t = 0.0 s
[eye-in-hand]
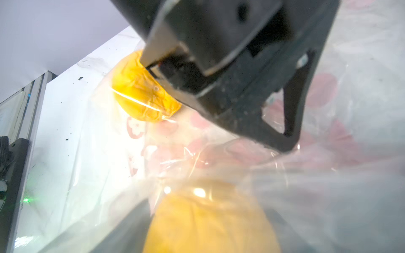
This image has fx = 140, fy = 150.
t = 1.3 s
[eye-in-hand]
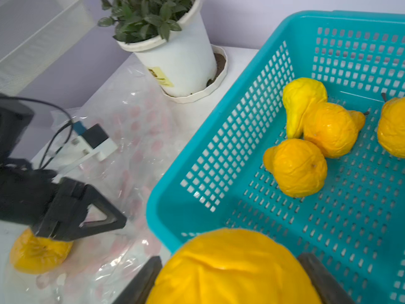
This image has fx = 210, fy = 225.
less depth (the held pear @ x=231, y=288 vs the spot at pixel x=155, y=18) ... The held pear @ x=231, y=288
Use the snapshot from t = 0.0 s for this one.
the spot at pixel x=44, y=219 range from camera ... 0.158 meters
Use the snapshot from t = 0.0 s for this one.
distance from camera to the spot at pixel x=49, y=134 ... 0.233 meters
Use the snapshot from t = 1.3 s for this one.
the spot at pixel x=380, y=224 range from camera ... 0.218 meters
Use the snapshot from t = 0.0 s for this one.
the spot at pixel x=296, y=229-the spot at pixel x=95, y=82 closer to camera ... The spot at pixel x=296, y=229
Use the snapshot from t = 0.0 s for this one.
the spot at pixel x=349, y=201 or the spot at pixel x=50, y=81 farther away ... The spot at pixel x=50, y=81
